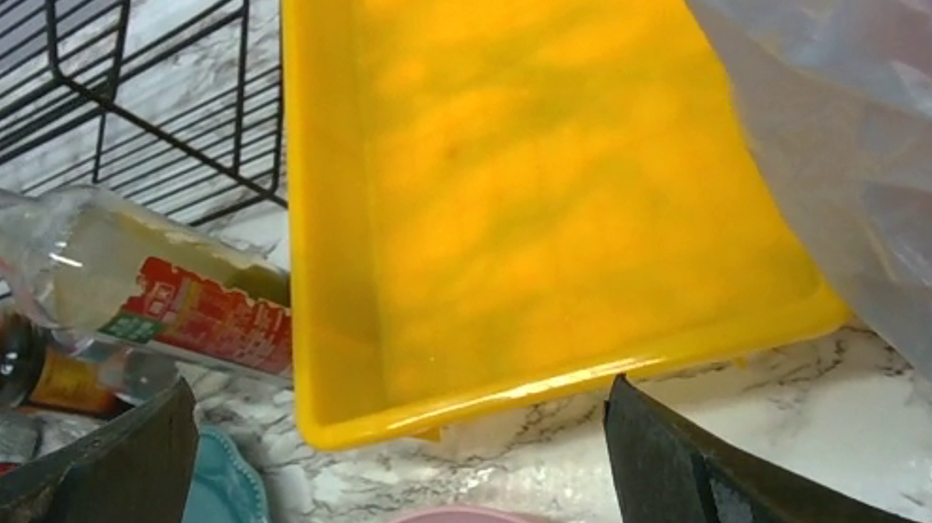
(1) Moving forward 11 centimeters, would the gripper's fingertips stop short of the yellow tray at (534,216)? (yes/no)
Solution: Yes.
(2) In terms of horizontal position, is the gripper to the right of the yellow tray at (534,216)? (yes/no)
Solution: No.
